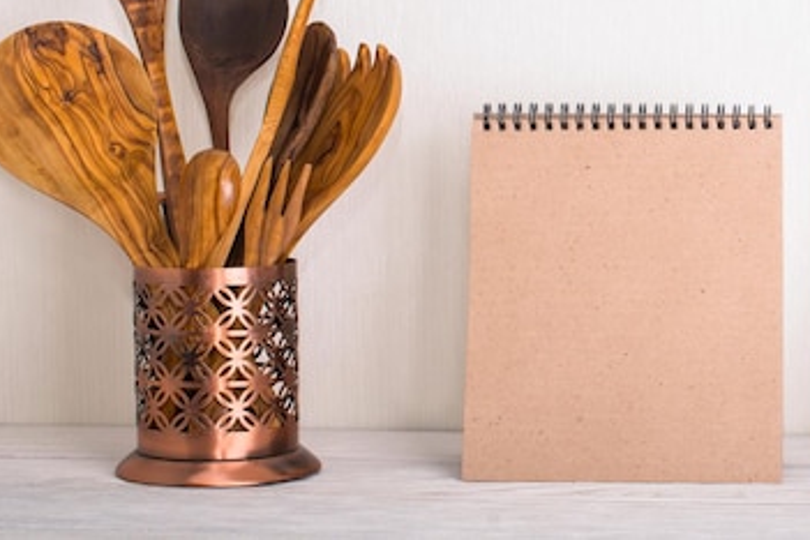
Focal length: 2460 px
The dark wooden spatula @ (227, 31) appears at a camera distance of 1.52 meters.
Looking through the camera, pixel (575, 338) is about 1.44 meters away.
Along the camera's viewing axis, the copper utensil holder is 1.41 meters out.
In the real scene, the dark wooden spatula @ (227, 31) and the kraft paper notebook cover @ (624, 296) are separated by 0.30 meters, point to point.
